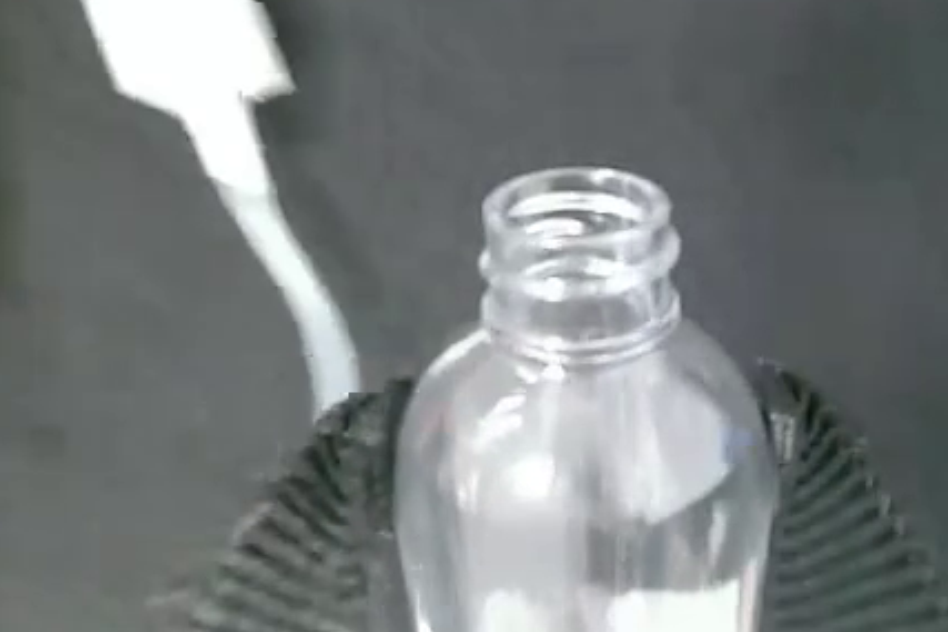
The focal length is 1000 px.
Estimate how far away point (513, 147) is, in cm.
19.8
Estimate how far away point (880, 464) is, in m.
0.221
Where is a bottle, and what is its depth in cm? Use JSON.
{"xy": [585, 473], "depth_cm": 10.7}
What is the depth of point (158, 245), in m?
0.198
